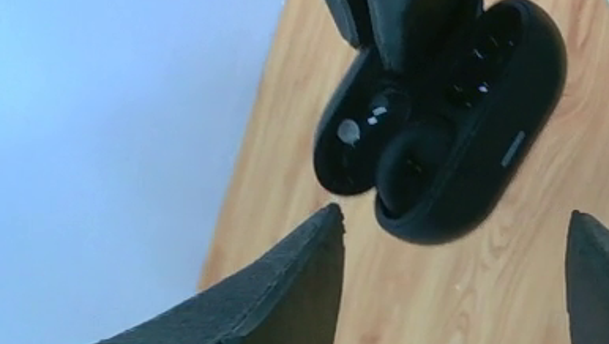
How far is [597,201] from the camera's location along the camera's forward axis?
42.7 centimetres

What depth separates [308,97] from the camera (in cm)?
66.3

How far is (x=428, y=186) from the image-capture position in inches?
6.39

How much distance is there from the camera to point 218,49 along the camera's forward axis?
69.0cm

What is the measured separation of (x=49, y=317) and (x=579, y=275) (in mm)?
612

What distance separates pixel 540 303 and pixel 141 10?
42.2cm

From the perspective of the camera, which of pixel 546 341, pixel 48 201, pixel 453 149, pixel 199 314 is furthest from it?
pixel 48 201

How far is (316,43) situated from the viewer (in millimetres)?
667

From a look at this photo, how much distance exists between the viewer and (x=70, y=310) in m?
0.675

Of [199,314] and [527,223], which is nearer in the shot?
[199,314]

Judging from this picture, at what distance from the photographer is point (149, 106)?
66.5cm

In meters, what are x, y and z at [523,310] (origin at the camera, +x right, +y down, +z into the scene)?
(0.151, 0.097, 0.458)

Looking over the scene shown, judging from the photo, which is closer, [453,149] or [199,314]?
[199,314]

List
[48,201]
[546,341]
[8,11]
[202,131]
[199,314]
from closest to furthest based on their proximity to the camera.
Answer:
[199,314] → [546,341] → [8,11] → [48,201] → [202,131]

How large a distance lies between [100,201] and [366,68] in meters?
0.532

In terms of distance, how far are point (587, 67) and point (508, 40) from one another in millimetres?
321

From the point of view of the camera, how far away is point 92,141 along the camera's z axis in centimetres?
64.3

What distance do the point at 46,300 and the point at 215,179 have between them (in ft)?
0.594

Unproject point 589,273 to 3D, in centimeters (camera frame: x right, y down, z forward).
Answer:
(5.1, 1.9, 11.6)

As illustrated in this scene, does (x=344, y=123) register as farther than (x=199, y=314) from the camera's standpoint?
Yes

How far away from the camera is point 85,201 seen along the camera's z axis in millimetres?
654

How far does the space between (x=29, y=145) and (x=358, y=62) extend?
50.1cm

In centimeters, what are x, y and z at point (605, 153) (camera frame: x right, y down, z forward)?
(20.0, -1.2, 42.7)
